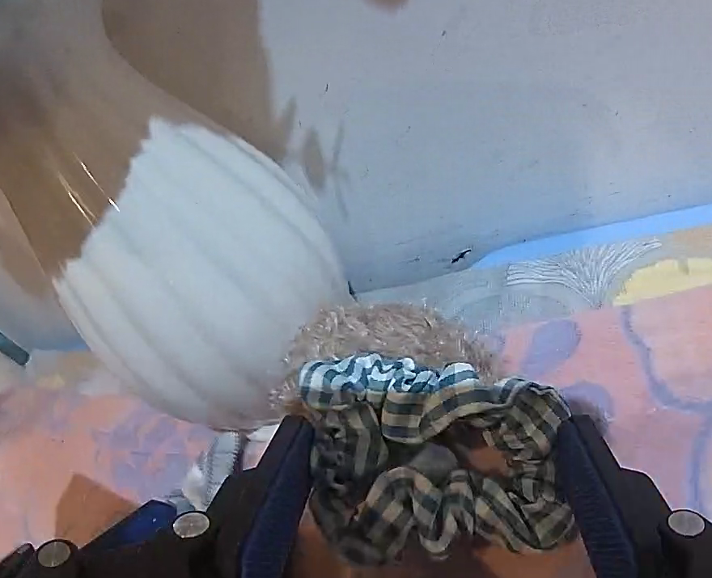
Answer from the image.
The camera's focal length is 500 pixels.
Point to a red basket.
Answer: not in frame
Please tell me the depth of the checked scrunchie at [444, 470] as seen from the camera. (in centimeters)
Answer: 10.8
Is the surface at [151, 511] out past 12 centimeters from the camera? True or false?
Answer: true
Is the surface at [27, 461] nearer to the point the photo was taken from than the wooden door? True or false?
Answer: not in the image
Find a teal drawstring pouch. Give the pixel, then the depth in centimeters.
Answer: not found
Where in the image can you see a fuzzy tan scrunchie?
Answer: [379, 332]
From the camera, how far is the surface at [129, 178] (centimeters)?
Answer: 11.8
